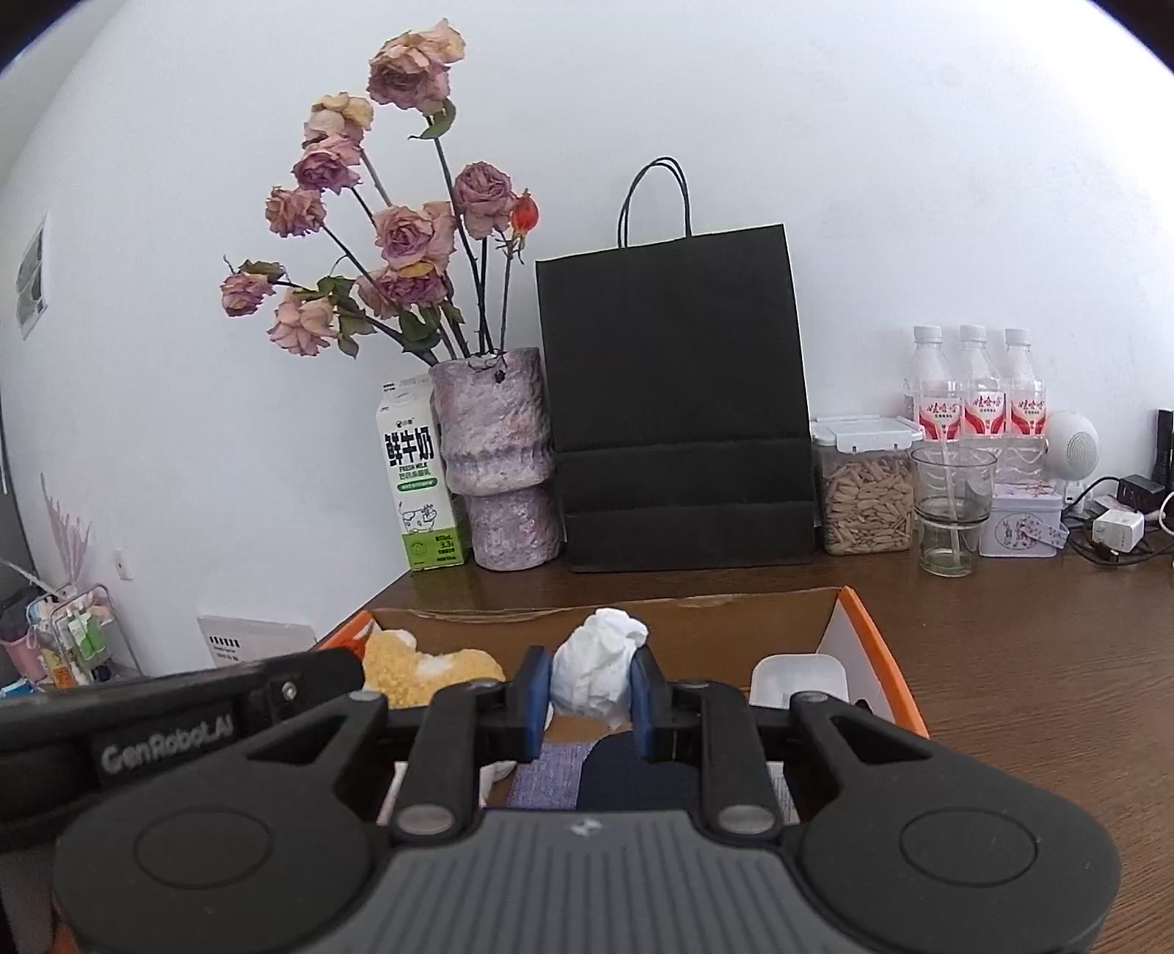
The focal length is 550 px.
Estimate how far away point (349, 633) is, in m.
0.342
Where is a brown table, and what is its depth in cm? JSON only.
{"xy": [1028, 660], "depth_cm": 27.9}
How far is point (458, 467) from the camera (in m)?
0.576
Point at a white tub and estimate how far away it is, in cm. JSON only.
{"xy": [795, 678], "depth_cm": 20.8}
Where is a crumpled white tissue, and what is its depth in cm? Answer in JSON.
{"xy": [596, 664], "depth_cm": 12.4}
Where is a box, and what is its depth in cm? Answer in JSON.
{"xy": [734, 613], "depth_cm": 31.7}
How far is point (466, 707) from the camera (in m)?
0.086
